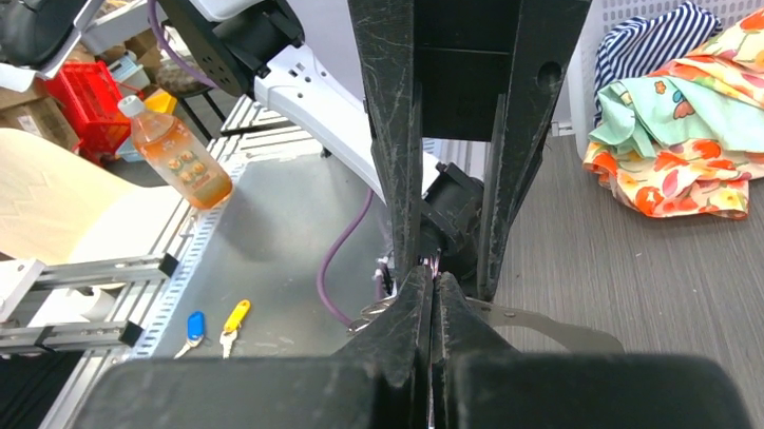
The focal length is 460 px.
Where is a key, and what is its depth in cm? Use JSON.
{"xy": [196, 317], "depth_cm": 62.8}
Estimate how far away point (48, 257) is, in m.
1.409
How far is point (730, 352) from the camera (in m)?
0.433
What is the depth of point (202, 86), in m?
1.484
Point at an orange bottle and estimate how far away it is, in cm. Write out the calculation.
Position in the image: (178, 157)
Edges: (154, 168), (190, 132)
Apparent span = √((190 − 154)² + (168 − 132)²) = 51 px
Actual span ≈ 7.7 cm
Depth = focal length × actual span / apparent span = 460 × 7.7 / 51 = 69.5 cm
